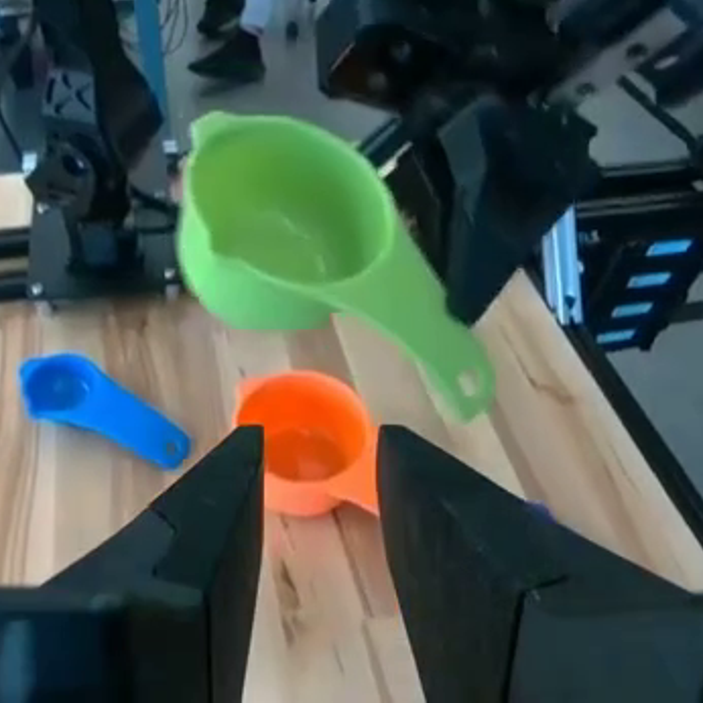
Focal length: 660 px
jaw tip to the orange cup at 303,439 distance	349 millimeters
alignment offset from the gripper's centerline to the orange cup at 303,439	right 13 millimeters and down 163 millimeters
